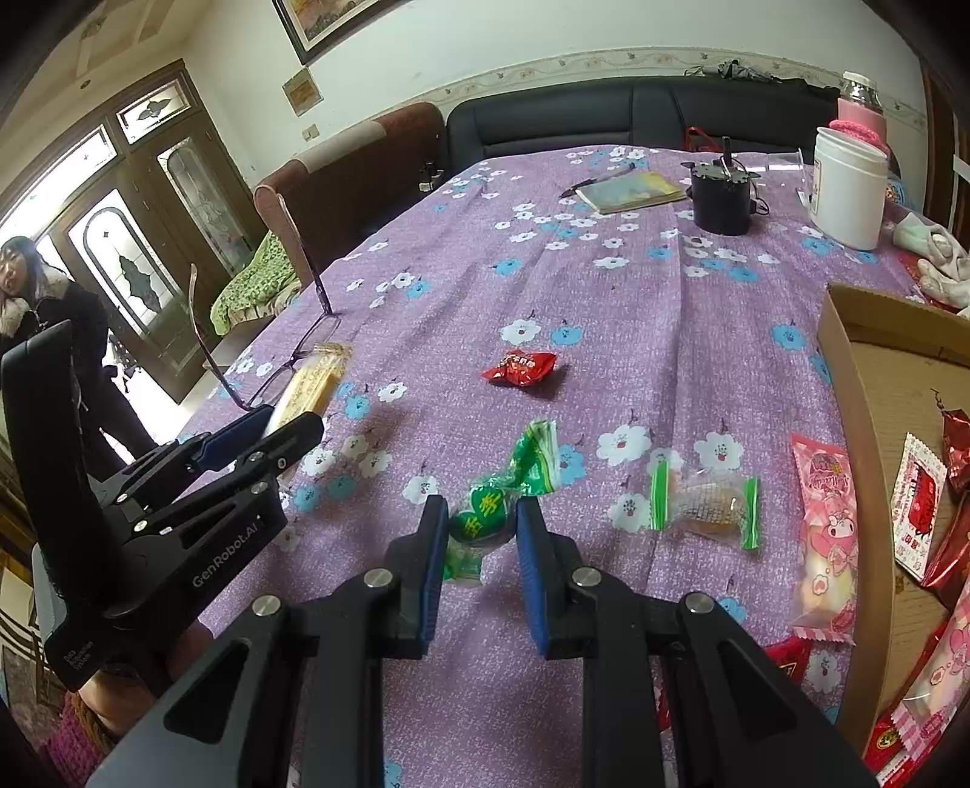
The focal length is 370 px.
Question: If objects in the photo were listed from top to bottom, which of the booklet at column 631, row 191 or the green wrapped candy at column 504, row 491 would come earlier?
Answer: the booklet

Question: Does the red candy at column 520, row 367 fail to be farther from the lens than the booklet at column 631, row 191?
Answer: yes

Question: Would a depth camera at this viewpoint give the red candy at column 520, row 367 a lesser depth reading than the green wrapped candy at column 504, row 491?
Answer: no

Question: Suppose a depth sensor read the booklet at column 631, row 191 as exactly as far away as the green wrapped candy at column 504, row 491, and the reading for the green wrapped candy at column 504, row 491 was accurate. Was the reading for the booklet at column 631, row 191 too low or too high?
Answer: too low

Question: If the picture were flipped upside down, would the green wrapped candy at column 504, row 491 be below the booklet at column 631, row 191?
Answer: no

